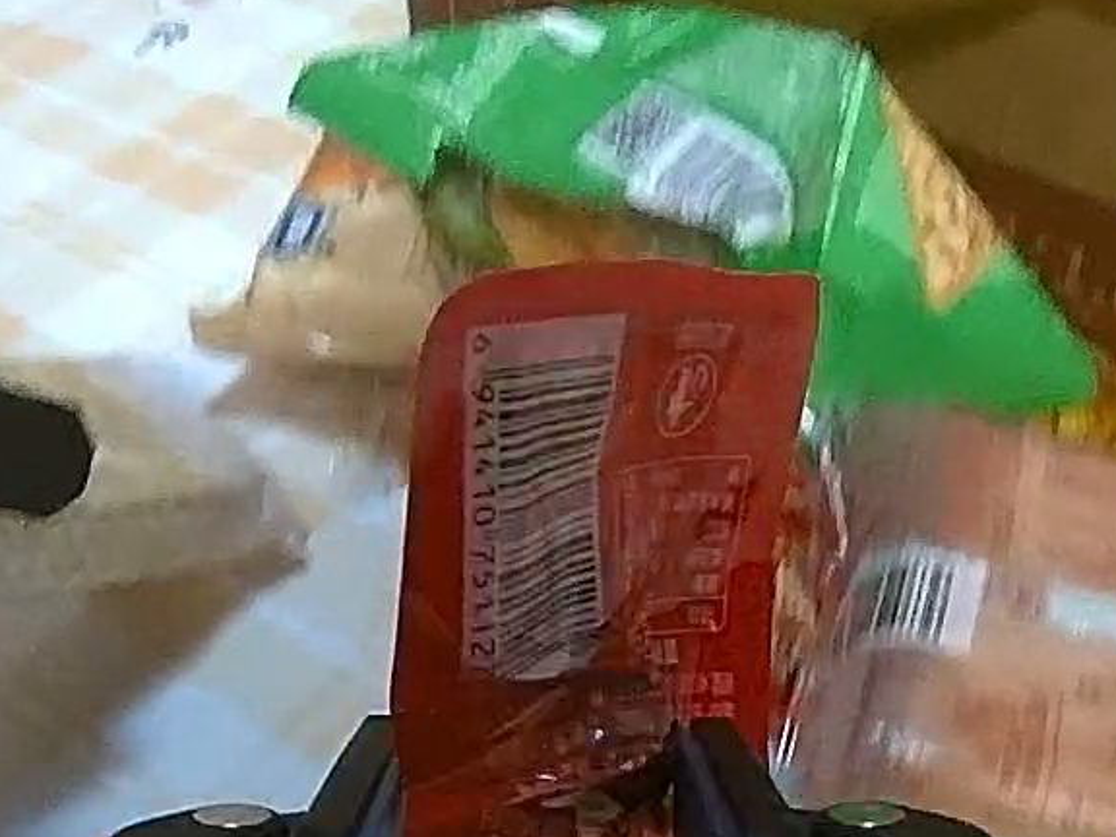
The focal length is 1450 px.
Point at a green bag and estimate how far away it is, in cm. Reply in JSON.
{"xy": [764, 138], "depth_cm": 22.7}
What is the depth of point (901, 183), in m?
0.251
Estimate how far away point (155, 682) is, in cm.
25.4
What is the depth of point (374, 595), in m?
0.268
